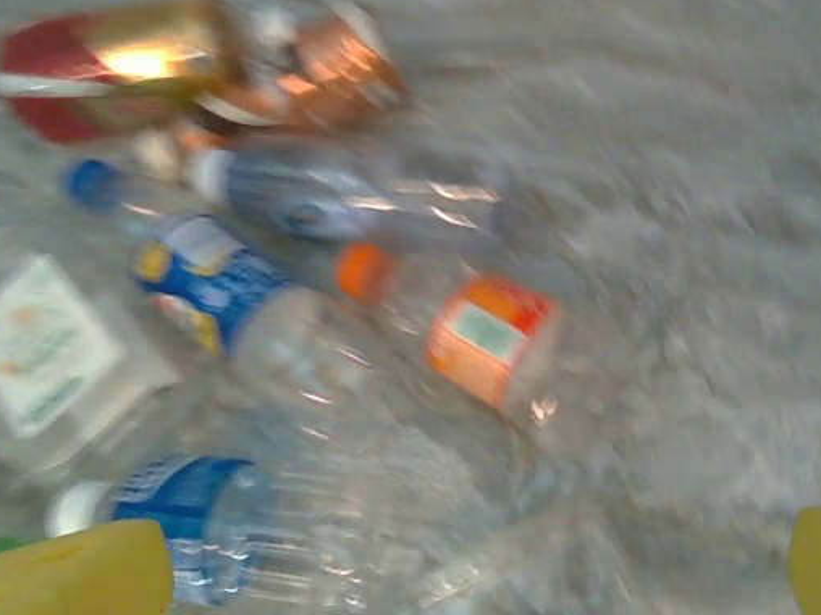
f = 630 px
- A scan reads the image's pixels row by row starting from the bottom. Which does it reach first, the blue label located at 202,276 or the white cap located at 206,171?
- the blue label
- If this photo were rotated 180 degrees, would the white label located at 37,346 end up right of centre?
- yes
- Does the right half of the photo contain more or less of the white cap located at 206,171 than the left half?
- less
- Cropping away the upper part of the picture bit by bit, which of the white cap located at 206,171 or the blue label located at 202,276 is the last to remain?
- the blue label
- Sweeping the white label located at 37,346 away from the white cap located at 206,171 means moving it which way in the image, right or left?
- left
